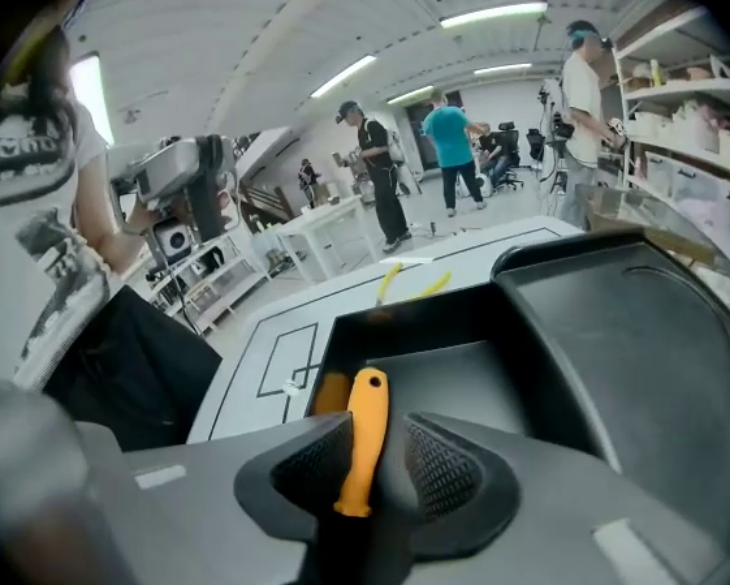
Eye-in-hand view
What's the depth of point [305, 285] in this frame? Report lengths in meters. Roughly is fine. 2.46 meters.
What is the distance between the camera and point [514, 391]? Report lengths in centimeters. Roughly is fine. 10 centimeters.
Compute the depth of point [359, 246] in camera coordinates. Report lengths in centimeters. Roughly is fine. 285 centimeters.
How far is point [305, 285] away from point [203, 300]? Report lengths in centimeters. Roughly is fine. 188 centimeters.
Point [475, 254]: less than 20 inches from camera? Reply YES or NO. YES.
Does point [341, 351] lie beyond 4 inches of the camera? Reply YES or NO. YES.
